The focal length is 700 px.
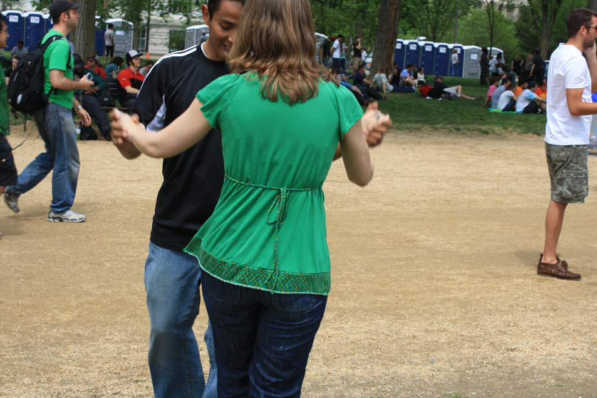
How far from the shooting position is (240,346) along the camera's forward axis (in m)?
2.27

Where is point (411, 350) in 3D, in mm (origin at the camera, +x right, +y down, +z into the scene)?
(673, 897, 4133)

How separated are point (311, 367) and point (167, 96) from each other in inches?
73.5

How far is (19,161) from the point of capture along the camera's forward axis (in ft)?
33.5

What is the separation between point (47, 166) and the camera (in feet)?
23.3

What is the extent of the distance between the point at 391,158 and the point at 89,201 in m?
5.50

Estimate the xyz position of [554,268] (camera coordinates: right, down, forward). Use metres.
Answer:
(2.09, 0.57, 5.69)

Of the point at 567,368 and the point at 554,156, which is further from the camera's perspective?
the point at 554,156

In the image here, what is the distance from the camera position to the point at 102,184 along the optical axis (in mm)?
8969

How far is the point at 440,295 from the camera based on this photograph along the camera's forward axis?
5129mm

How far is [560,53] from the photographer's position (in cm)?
561

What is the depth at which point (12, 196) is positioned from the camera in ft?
23.1

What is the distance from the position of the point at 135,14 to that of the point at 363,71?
65.9 feet

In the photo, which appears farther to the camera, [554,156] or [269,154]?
[554,156]

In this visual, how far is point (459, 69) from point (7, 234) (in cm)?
4348

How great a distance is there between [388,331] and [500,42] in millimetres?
60979

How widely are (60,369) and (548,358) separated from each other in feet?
9.02

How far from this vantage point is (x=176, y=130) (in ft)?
7.24

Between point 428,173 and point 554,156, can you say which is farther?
point 428,173

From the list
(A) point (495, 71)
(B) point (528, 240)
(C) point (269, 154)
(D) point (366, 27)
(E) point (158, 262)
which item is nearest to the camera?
(C) point (269, 154)

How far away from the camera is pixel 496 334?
14.4 ft

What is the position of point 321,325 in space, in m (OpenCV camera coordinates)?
(0.15, 0.80, 4.44)

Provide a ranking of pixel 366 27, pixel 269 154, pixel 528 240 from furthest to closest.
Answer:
1. pixel 366 27
2. pixel 528 240
3. pixel 269 154
